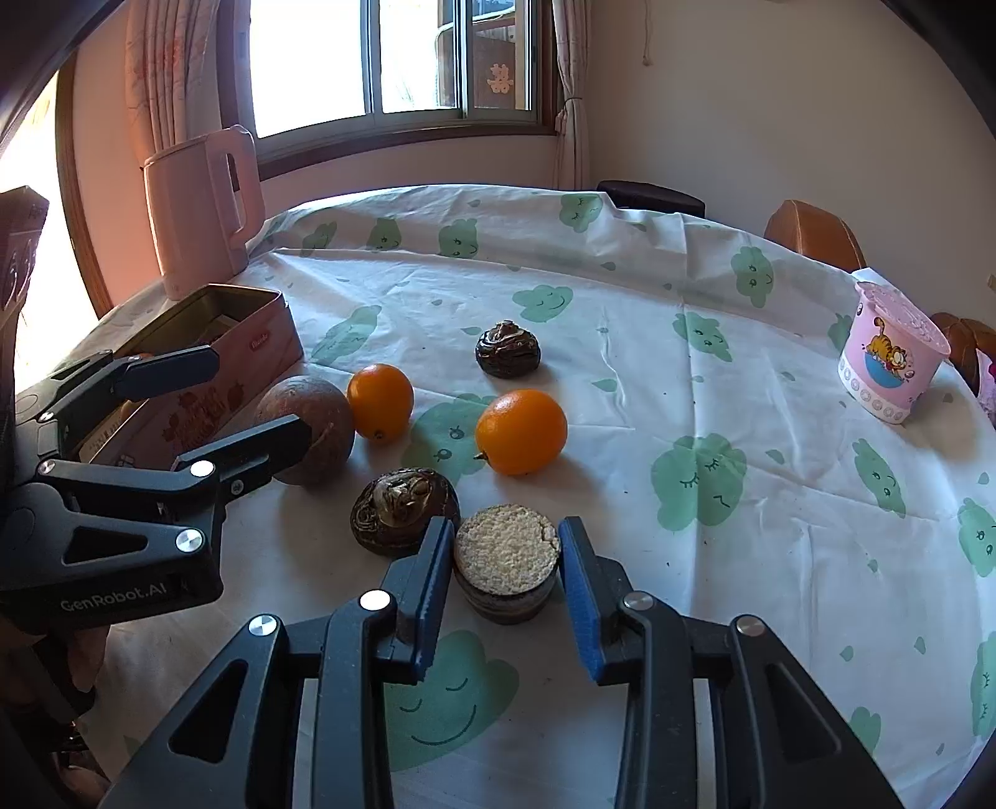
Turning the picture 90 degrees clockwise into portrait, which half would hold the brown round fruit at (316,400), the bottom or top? top
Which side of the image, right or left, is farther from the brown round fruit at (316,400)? right
